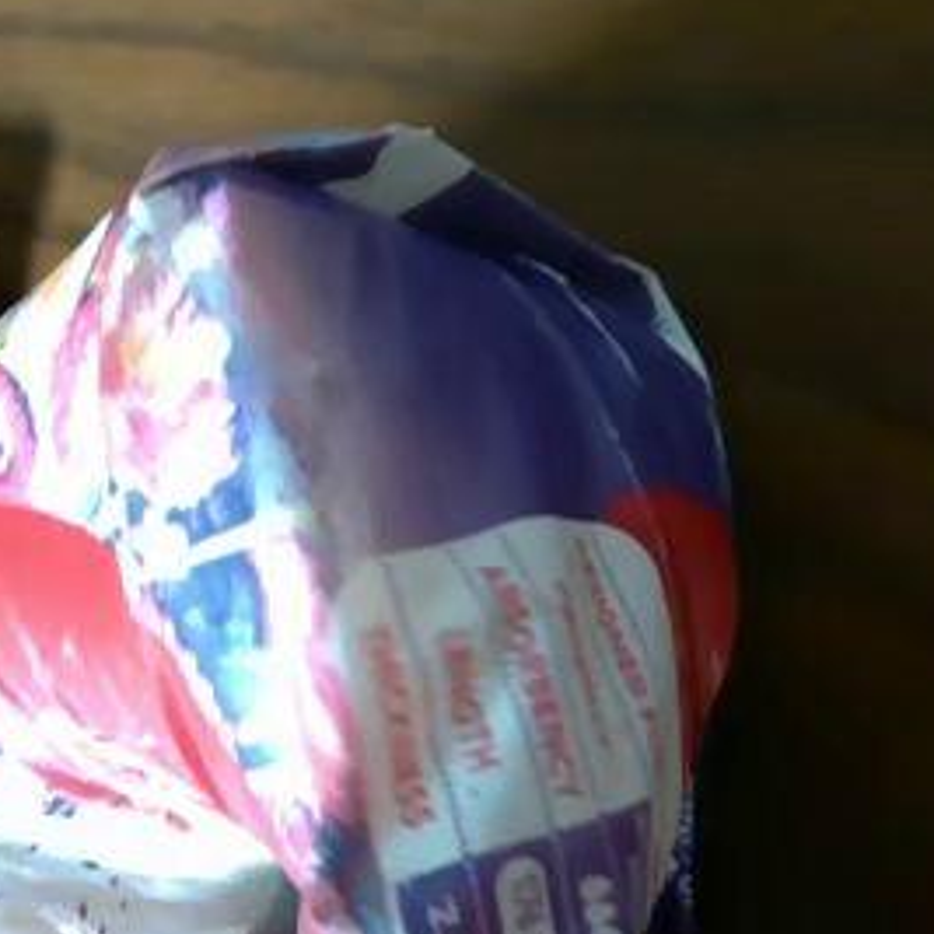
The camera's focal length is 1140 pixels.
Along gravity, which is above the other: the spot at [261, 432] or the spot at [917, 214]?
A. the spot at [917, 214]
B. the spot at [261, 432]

B

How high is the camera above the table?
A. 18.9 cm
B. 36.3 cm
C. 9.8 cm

C

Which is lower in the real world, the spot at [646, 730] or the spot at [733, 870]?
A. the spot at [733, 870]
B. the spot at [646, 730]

A

